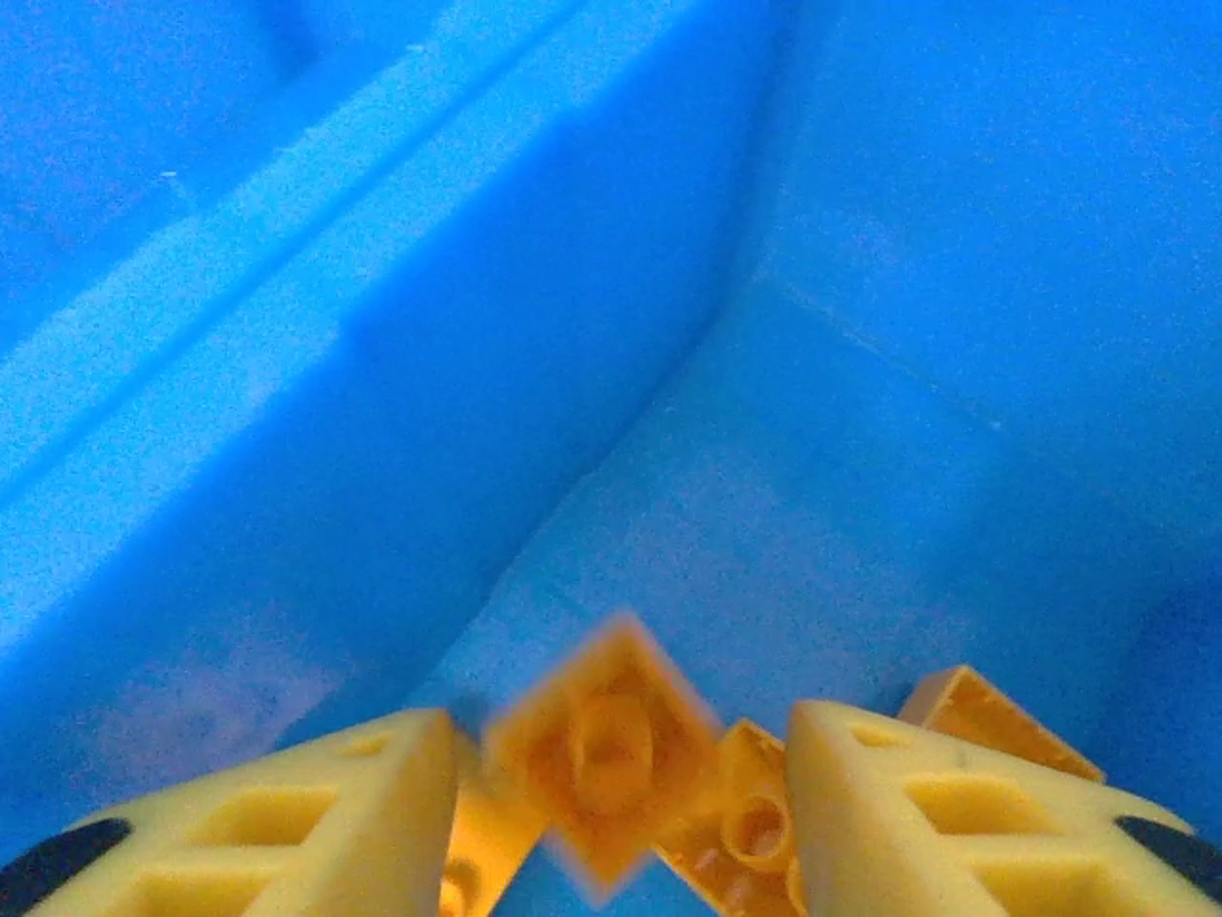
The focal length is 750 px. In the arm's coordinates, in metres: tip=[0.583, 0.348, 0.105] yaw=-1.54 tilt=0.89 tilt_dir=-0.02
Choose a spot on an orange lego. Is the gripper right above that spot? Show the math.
Orange lego: at (951, 702)
Going straight down, the gripper lands at: (604, 774)
Offset right in the image ≈ 0.067 m
Offset up in the image ≈ 0.011 m
Image right, in the arm's axes = (cos(yaw), sin(yaw)) = (cos(-1.54), sin(-1.54)) = (0.031, -1.000)
Image up, in the arm's axes = (-sin(yaw), cos(yaw)) = (1.000, 0.031)
Move = offset right × image right + offset up × image up = 0.067 × (0.031, -1.000) + 0.011 × (1.000, 0.031) = (0.013, -0.067) m
Target = tip + move = (0.583, 0.348) + (0.013, -0.067) = (0.596, 0.281) m
Length of the move = √(0.013² + (-0.067)²) = 0.068 m
Lined up (within 0.02 m)? 0.068 ≥ 0.02, so no
